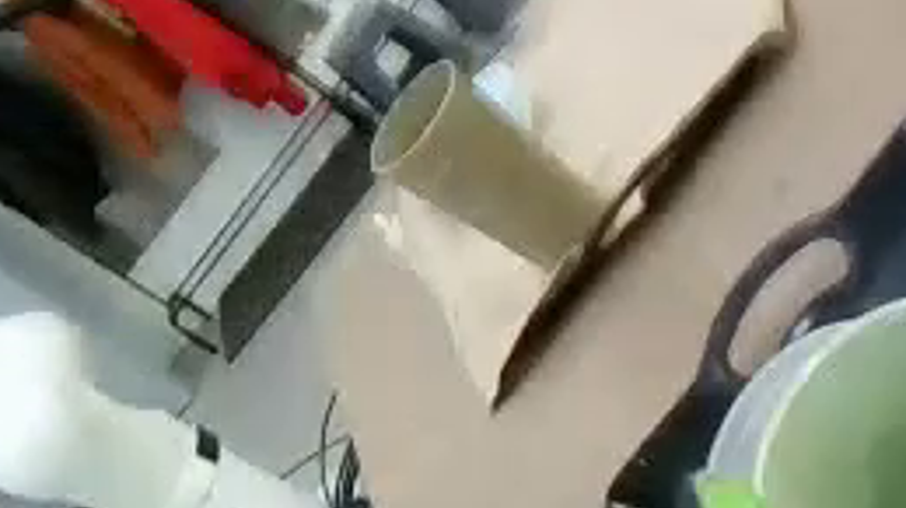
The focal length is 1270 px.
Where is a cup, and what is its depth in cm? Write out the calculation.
Pixel: (449, 145)
Edge pixels: (396, 103), (568, 252)
Apparent size = √((568 − 396)² + (252 − 103)²) = 228 px
True size ≈ 15.6 cm
Depth = focal length × true size ÷ apparent size = 1270 × 15.6 ÷ 228 = 86.9 cm
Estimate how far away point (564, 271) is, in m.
0.83
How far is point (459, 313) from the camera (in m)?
0.95
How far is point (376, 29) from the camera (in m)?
4.22
